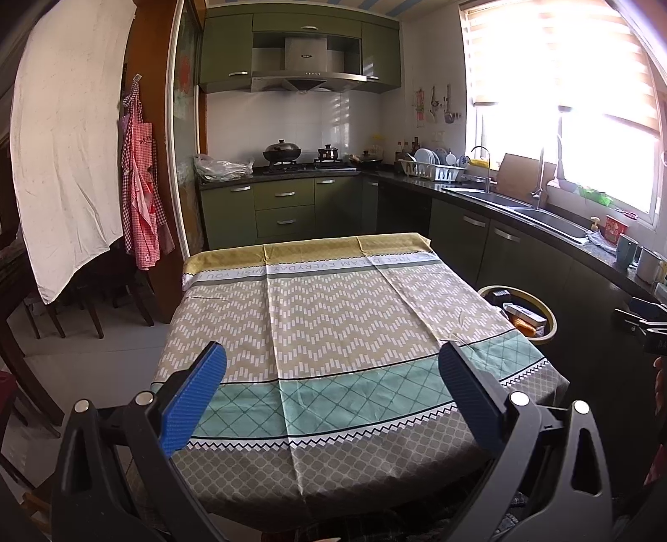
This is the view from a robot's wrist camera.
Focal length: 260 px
the depth at the spot at (215, 269) (metres)? Round it. Number only.
=> 0.58
the depth at the spot at (227, 71) (metres)? Round it. Number only.
=> 1.42
the depth at the spot at (367, 475) (metres)? Round it. Number only.
=> 0.19
the depth at the spot at (484, 455) (metres)? Round it. Number only.
=> 0.19
the depth at the spot at (271, 138) (metres)? Round it. Number only.
=> 2.09
the depth at the spot at (375, 326) (metres)? Round it. Number only.
=> 0.40
Please give distance of the spot at (215, 269) from the spot at (367, 475). Answer in metres. Round it. Number only.
=> 0.54
